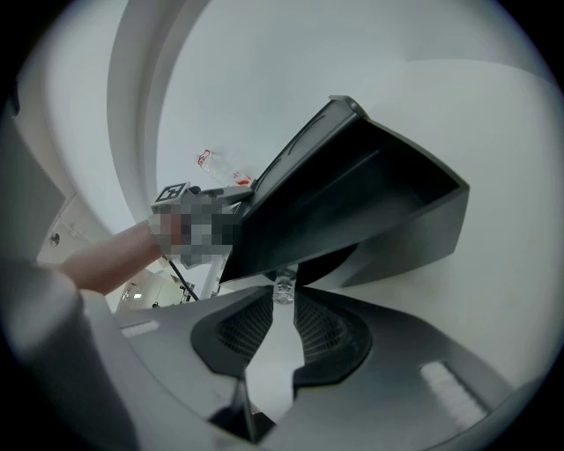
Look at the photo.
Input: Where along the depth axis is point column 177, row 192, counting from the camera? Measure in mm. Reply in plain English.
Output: The camera sees point column 177, row 192 at a depth of 191 mm.
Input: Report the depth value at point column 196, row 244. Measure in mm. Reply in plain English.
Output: Point column 196, row 244 is at a depth of 174 mm.
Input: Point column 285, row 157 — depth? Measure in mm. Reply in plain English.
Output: The camera is separated from point column 285, row 157 by 211 mm.
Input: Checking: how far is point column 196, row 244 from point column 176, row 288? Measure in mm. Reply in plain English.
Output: The direct distance between point column 196, row 244 and point column 176, row 288 works out to 3945 mm.
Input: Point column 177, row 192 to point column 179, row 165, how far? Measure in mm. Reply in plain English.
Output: The straight-line distance between point column 177, row 192 and point column 179, row 165 is 490 mm.
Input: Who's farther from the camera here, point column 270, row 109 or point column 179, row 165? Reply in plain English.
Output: Between point column 270, row 109 and point column 179, row 165, the object deeper in the scene is point column 179, row 165.
